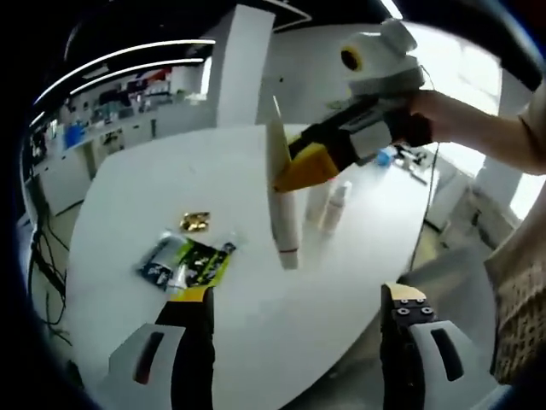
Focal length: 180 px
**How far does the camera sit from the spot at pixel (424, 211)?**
It's 0.544 m away.

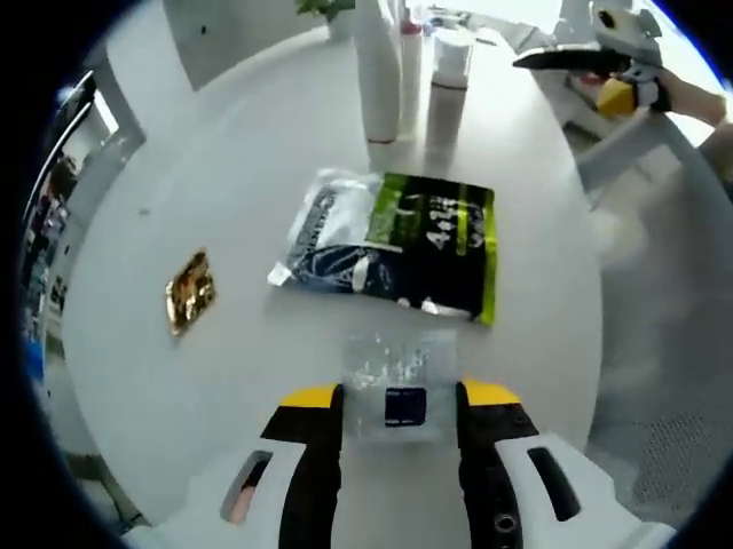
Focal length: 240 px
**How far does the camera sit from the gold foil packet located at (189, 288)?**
It's 0.162 m away.

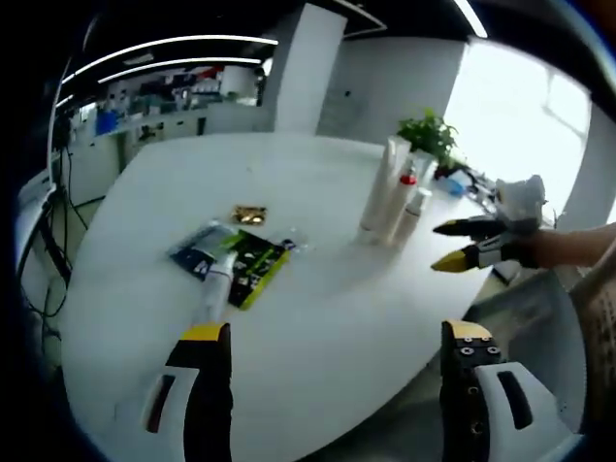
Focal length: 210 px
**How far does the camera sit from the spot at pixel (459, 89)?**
It's 1.472 m away.

